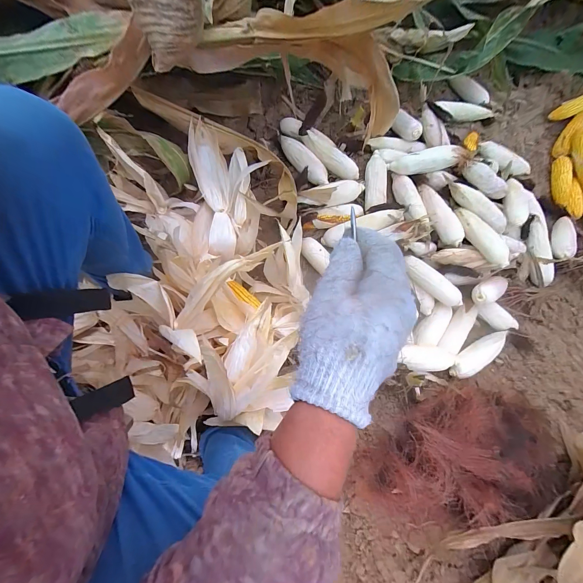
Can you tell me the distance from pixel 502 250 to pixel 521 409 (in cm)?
38.1

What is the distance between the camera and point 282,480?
0.183m

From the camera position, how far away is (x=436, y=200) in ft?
2.629

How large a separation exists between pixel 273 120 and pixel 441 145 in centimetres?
50.8

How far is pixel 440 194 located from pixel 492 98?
0.482 m

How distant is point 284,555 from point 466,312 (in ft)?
2.534

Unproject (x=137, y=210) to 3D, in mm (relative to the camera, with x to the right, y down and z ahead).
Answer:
(-347, -182, 633)

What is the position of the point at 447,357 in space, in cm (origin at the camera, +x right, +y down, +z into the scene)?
(38.2, 16.2, 68.9)

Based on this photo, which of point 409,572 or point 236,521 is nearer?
point 236,521

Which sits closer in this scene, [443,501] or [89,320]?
[443,501]

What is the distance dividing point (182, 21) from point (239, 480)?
1.581 ft

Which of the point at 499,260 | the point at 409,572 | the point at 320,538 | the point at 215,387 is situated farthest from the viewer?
the point at 499,260

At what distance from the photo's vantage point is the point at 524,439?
0.556m

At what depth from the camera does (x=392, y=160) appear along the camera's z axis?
82.5cm

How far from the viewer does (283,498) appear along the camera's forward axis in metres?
0.179

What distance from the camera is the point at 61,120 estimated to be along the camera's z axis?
0.314 meters

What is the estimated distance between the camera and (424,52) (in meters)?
0.850

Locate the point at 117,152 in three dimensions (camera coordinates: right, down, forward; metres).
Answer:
(-0.336, -0.269, 0.542)

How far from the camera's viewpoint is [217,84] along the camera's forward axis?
2.544 ft

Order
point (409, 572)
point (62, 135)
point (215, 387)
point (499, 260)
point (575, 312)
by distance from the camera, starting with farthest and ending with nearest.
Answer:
point (575, 312) → point (499, 260) → point (409, 572) → point (215, 387) → point (62, 135)

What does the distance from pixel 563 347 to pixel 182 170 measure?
43.43 inches

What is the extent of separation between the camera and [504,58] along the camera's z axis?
3.291 ft

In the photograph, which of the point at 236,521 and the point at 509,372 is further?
the point at 509,372
